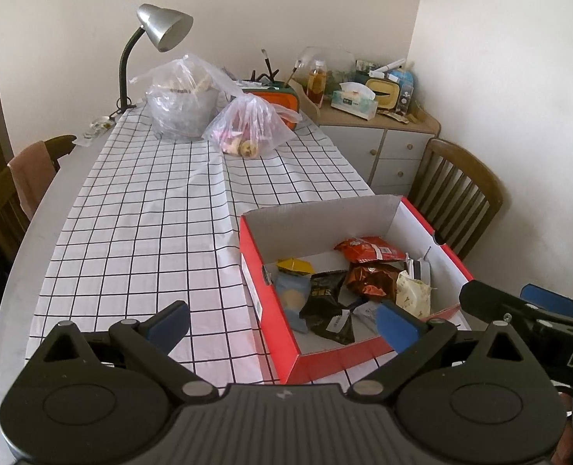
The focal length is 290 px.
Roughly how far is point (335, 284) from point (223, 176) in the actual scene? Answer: 35.7 centimeters
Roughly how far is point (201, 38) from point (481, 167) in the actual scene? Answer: 113.1 centimeters
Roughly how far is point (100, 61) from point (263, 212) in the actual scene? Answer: 96.3 centimeters
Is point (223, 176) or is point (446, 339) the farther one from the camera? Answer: point (223, 176)
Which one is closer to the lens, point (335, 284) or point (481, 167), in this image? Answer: point (335, 284)
